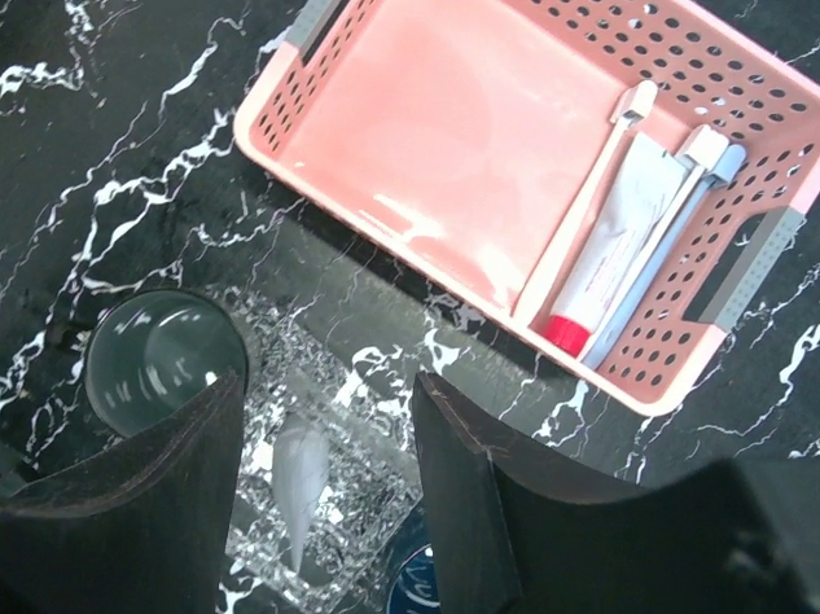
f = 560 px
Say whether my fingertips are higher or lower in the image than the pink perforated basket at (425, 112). lower
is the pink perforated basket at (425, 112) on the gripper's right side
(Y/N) Y
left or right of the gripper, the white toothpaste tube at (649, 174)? right
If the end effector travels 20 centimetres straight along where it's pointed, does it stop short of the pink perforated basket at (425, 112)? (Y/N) Y
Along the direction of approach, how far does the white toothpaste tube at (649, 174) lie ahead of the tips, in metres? 0.229
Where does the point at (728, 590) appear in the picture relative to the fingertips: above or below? below
